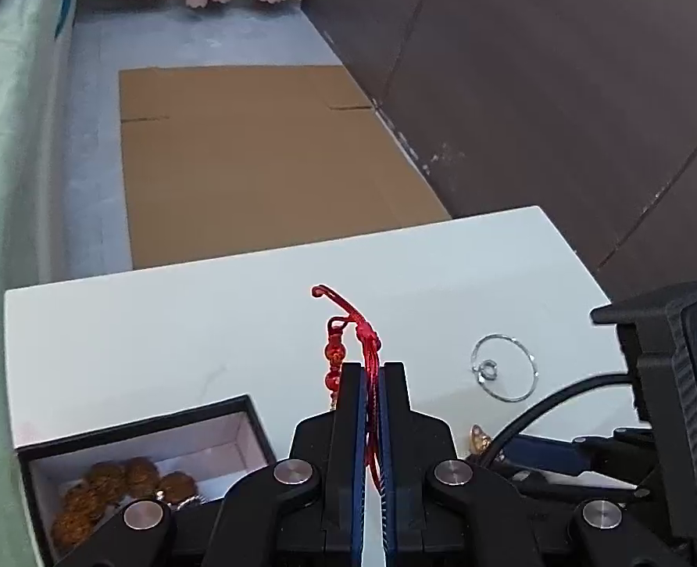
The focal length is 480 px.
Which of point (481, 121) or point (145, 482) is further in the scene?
point (481, 121)

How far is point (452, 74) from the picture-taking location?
38.64 inches

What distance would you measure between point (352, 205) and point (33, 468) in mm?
919

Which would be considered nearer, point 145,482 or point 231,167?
point 145,482

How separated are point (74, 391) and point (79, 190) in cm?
78.2

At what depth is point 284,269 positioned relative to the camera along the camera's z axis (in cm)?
31.3

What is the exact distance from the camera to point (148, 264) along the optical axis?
80.9 cm

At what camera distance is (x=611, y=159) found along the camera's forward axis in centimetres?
68.4

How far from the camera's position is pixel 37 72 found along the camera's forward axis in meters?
0.45

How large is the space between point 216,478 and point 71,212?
0.79 metres

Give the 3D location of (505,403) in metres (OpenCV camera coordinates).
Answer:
(0.102, 0.080, 0.296)

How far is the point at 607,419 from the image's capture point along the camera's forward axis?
30.4cm

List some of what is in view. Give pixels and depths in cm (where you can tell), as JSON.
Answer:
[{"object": "red bracelet", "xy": [368, 335]}, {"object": "tabletop", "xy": [177, 327], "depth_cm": 26.7}, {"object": "black box", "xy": [177, 436], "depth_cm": 19.3}]

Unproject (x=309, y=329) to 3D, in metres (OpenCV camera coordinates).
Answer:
(-0.024, 0.028, 0.291)

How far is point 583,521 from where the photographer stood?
0.06 metres

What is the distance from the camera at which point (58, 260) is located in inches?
21.58

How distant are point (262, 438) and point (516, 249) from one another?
279mm
